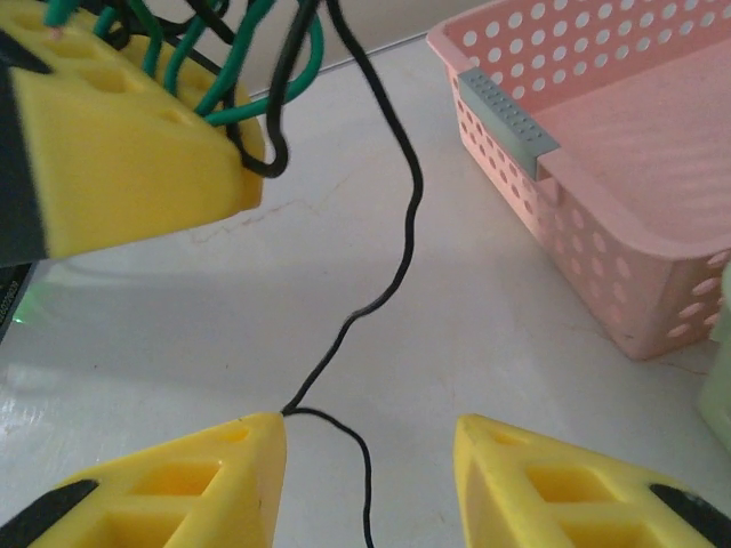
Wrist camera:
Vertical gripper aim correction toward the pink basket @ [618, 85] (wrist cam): up
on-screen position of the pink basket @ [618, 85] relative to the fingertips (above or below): above
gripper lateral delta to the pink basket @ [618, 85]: right 0.17 metres
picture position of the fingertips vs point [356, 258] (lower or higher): lower
